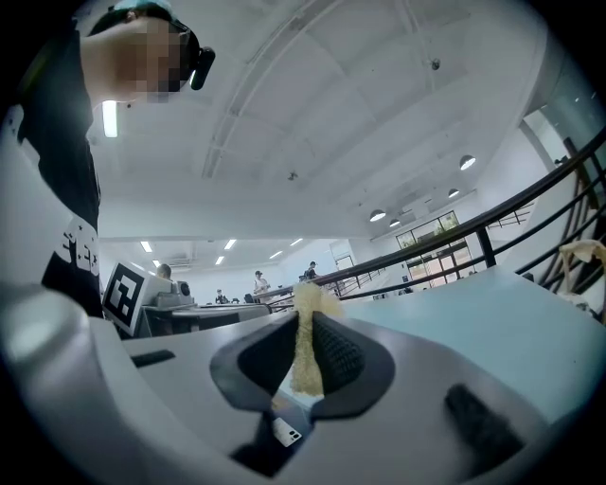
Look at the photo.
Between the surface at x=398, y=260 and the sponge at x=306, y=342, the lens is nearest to the sponge at x=306, y=342.
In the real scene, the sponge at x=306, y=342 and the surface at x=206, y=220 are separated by 2.84m, point to point.
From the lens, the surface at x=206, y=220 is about 2.26m away.
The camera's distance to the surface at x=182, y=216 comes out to 1.93m.
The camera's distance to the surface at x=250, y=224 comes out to 2.94m.
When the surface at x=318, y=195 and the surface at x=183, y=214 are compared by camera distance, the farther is the surface at x=318, y=195.
